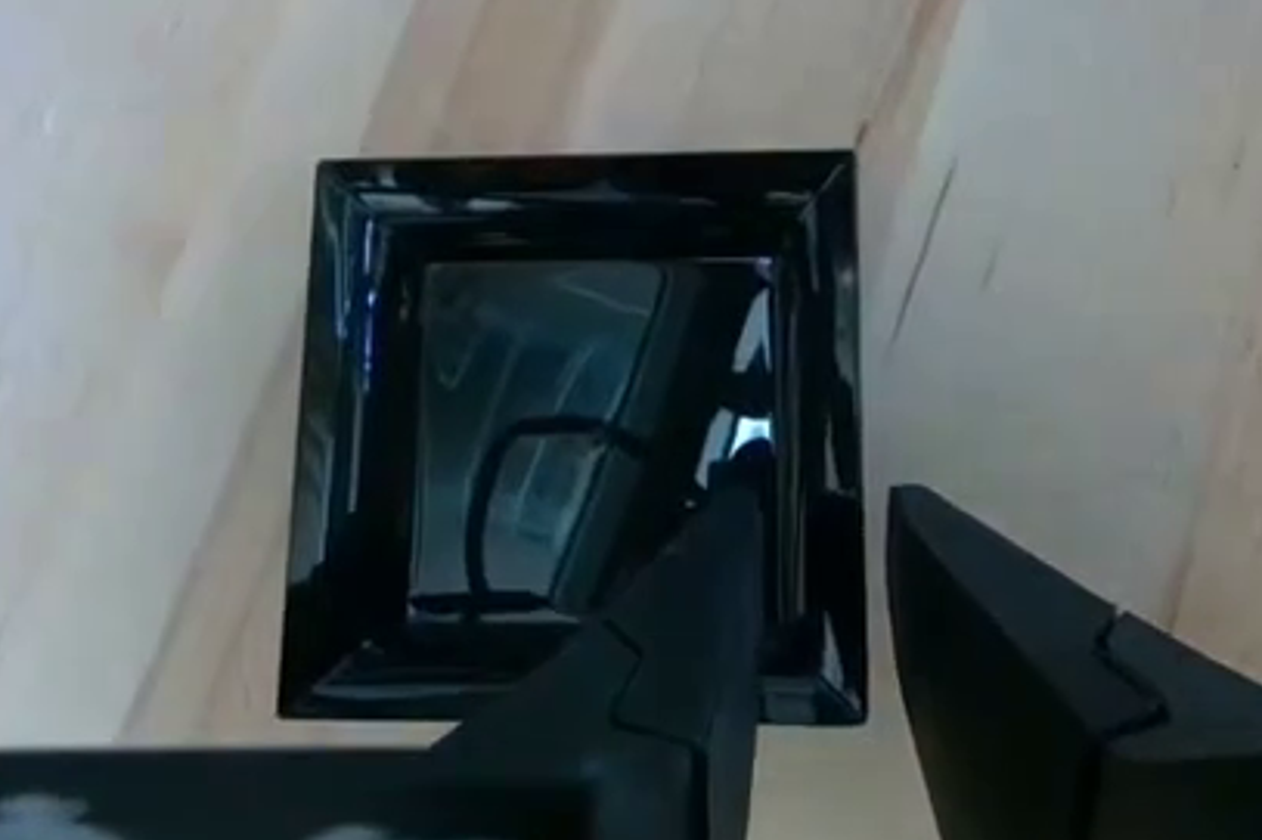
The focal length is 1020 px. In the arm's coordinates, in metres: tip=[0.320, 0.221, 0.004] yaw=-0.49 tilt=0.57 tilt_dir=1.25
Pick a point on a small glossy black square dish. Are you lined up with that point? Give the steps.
Small glossy black square dish: pixel (575, 438)
Where the gripper would land: (846, 547)
Offset right in the picture ≈ -0.030 m
Offset up in the picture ≈ 0.012 m
Picture right, in the arm's axes = (cos(yaw), sin(yaw)) = (cos(-0.49), sin(-0.49)) = (0.882, -0.471)
Picture up, in the arm's axes = (-sin(yaw), cos(yaw)) = (0.471, 0.882)
Move = offset right × picture right + offset up × picture up = -0.030 × (0.882, -0.471) + 0.012 × (0.471, 0.882) = (-0.021, 0.025) m
Target = tip + move = (0.320, 0.221) + (-0.021, 0.025) = (0.299, 0.246) m
Length of the move = √((-0.021)² + 0.025²) = 0.033 m
Lined up (within 0.02 m)? 0.033 ≥ 0.02, so no
